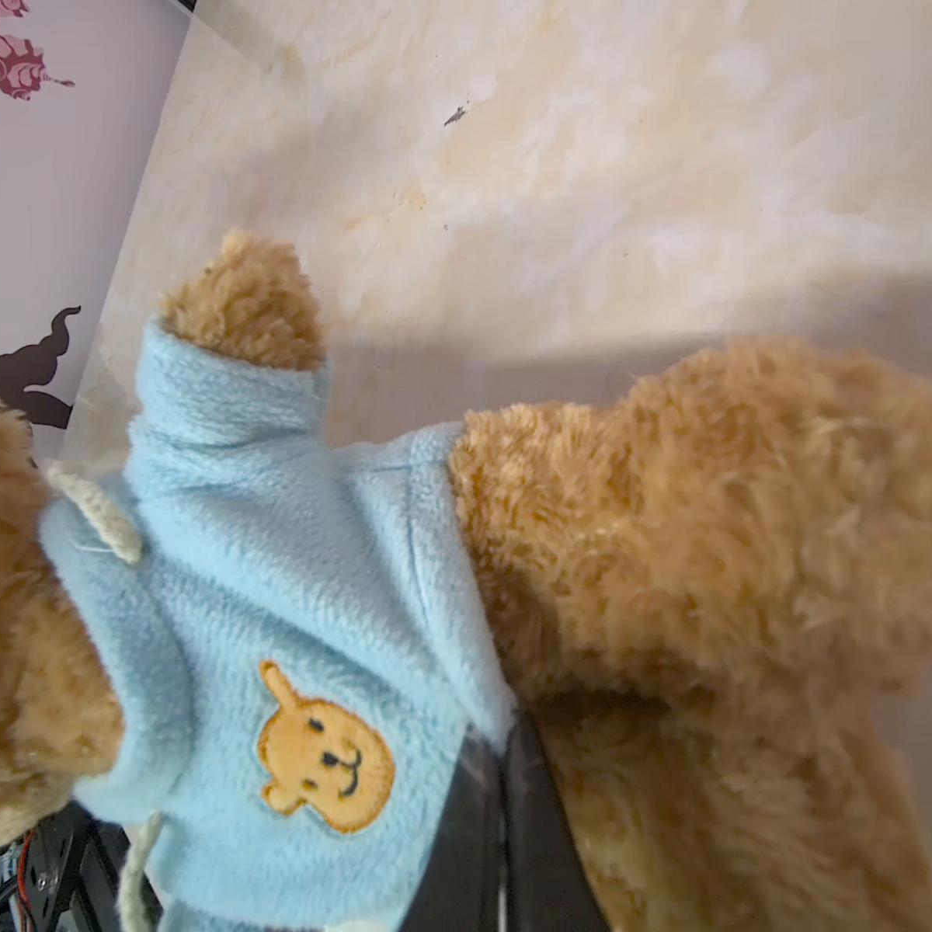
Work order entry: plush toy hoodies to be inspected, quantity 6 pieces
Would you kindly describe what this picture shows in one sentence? A fluffy brown stuffed toy in a light-blue top lies on a pale, marbled surface, with the dark tips of a gripper reaching in from the bottom edge.
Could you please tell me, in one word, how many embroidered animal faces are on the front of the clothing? One
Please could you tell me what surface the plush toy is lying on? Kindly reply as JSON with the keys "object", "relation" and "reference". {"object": "plush toy", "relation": "on", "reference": "pale marbled surface"}
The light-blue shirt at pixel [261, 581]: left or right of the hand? left
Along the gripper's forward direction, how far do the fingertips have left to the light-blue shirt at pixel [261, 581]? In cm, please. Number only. 2.2
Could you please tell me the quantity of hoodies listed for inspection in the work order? The work order lists 6 pieces for inspection.
